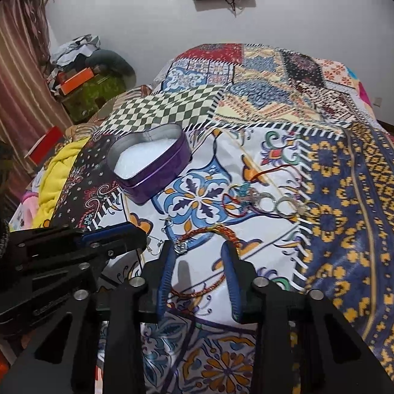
Prompt: If I'm looking through this camera, how far away is the spot at (65, 233)?
A) 410 mm
B) 132 mm
C) 233 mm
Response: B

Prompt: What's the depth of the orange box located at (77, 82) in this frame?
A) 2147 mm
B) 485 mm
C) 1020 mm
Response: C

Prompt: How far does the camera sit from the spot at (205, 39)?
A) 1011 mm
B) 693 mm
Response: A

Prompt: Estimate depth: the spot at (107, 303).
A) 61 mm
B) 28 mm
Response: A

Prompt: What is the depth separation between the spot at (207, 359) and the spot at (260, 178), the farther of the two?
A) 88 mm
B) 57 mm
Response: A

Prompt: what is distance of the spot at (266, 245) to the camera
A) 203 mm
B) 137 mm
C) 92 mm
D) 62 mm
Response: B

Prompt: Along the viewing direction, how far away is the spot at (236, 57)?
A) 730 mm
B) 515 mm
C) 1036 mm
D) 363 mm
Response: B

Prompt: Measure the straight-line distance from the spot at (207, 359) to the orange box located at (77, 82).
A) 2619 mm
B) 1643 mm
Response: B

